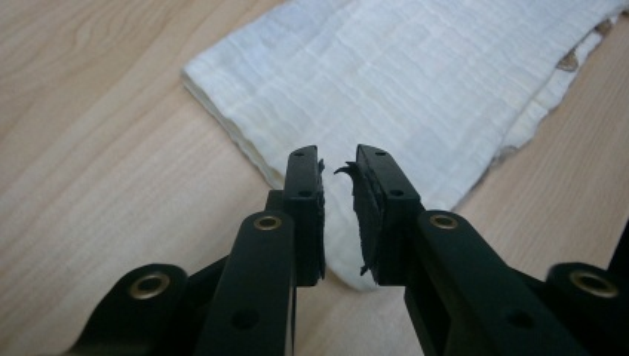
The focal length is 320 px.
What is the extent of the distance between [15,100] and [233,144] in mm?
106

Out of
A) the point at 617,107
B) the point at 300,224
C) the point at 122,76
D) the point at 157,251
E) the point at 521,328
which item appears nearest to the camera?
the point at 521,328

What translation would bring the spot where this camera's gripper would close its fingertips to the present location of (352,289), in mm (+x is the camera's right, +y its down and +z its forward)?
(6, 41, 24)

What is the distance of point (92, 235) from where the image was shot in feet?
0.440

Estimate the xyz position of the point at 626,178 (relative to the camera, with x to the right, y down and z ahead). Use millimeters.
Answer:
(171, 1, 173)

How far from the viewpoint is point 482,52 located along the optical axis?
19.6cm

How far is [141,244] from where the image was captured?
0.442 ft

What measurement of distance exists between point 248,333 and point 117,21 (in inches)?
7.66

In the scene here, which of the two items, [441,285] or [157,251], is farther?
[157,251]

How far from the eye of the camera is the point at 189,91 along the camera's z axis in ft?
0.540

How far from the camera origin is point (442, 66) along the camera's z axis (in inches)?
7.43

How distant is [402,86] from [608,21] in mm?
169

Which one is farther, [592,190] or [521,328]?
[592,190]

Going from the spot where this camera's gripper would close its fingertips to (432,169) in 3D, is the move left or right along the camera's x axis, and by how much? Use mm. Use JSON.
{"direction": "right", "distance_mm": 50}

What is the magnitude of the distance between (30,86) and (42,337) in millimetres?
117

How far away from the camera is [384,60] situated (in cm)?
18.5

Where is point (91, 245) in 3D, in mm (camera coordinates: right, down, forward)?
(-92, 28, 132)

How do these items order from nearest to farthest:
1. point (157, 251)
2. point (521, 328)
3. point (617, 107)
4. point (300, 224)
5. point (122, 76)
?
point (521, 328)
point (300, 224)
point (157, 251)
point (122, 76)
point (617, 107)

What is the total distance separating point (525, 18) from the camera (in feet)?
0.697

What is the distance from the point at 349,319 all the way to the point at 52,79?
18.2cm

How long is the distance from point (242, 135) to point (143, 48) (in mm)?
76

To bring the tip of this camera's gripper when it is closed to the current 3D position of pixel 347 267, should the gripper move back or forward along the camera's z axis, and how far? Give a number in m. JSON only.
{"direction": "forward", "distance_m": 0.028}

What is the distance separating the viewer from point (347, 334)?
13.0 centimetres

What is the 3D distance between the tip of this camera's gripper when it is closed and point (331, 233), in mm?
38

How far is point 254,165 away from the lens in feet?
0.504

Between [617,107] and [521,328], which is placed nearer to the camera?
[521,328]

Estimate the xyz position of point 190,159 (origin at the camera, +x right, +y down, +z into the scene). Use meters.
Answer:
(-0.058, -0.008, 0.151)
